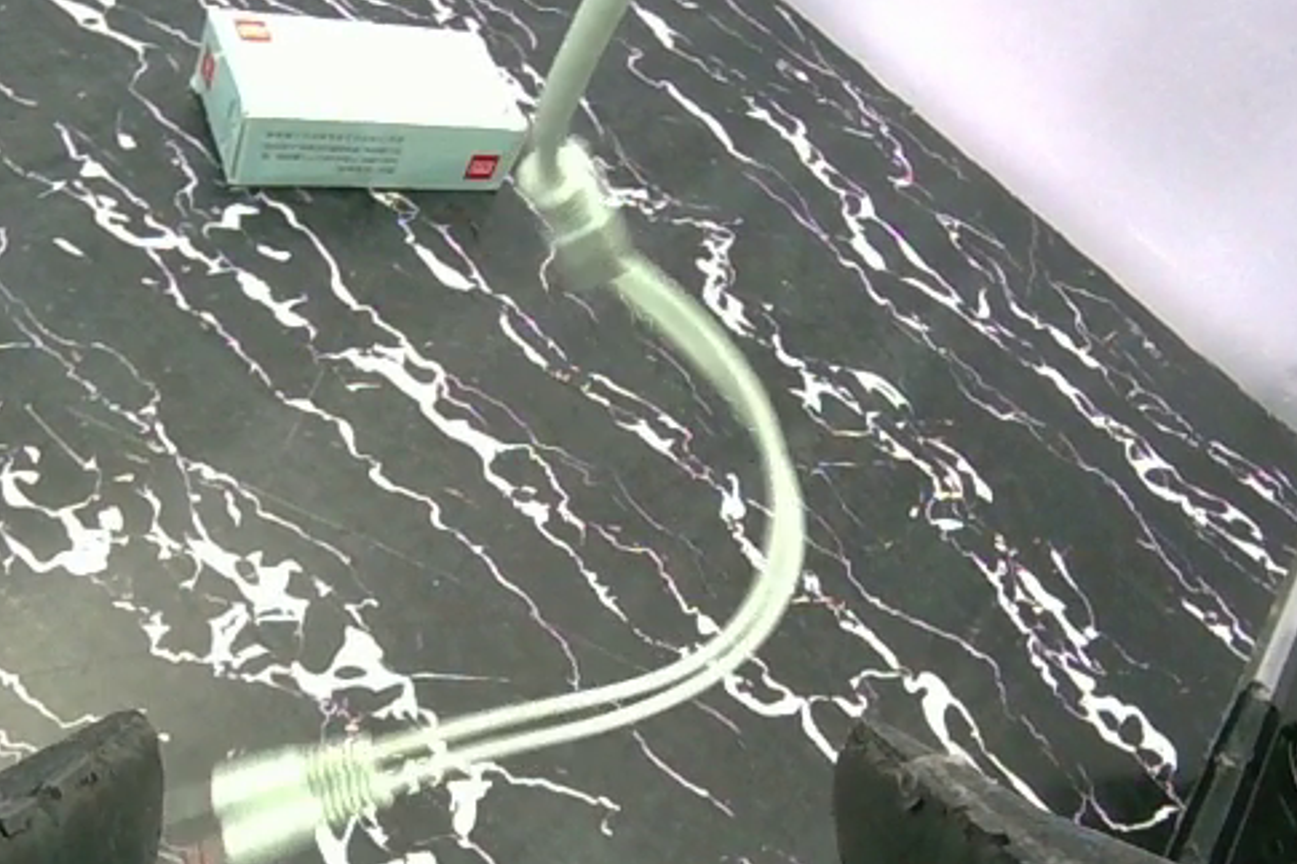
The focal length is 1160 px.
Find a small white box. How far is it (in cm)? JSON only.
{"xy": [348, 105], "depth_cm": 41.7}
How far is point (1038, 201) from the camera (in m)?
0.633
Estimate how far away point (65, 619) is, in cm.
31.5
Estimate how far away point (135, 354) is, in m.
0.368
